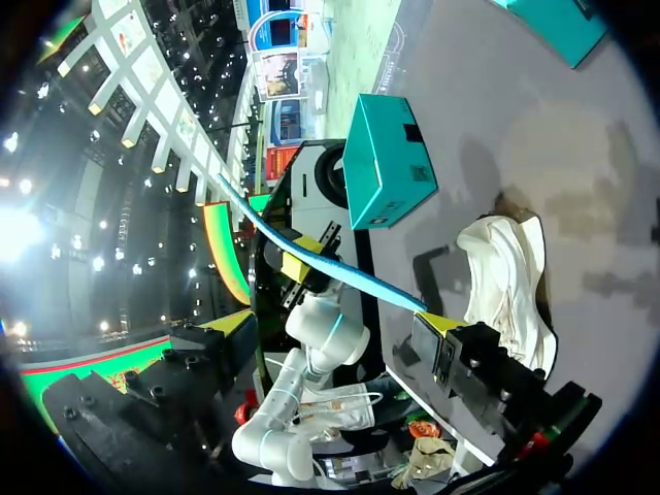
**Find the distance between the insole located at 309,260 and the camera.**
Approximately 7.5 inches.

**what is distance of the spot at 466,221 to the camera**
Approximately 14.4 inches.

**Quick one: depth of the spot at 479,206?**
Approximately 12.8 inches.

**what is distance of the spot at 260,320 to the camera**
Approximately 104.2 inches.

